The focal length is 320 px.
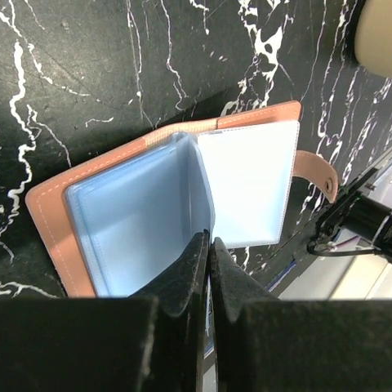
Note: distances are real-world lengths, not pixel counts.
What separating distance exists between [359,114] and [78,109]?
0.339 meters

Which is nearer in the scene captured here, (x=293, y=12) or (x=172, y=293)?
(x=172, y=293)

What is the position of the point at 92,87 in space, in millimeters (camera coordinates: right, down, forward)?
(-41, -43, 129)

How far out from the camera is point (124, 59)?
0.438ft

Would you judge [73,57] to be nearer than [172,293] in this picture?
No

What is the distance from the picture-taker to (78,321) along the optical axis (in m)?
0.033

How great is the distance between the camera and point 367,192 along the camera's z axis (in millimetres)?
563

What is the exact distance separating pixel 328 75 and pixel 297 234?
210mm

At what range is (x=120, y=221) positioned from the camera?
0.164 m

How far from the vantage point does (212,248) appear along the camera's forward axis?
124 mm

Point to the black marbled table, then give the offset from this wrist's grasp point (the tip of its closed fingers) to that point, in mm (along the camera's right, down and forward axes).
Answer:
[54,81], offset (-57, -62, -30)

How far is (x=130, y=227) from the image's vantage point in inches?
6.67

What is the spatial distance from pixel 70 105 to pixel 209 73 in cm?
7.7

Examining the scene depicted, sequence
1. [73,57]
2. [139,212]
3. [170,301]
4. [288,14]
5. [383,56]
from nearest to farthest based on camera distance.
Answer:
[170,301], [73,57], [139,212], [288,14], [383,56]

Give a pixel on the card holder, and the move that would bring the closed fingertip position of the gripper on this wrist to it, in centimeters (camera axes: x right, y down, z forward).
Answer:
[166,204], offset (-2.2, -1.5, 2.9)

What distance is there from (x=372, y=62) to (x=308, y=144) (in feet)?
0.285

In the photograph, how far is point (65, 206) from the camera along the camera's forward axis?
14.0cm

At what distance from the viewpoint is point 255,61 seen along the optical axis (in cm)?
19.2

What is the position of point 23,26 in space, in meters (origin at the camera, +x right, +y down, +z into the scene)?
(-0.055, -0.054, 0.105)
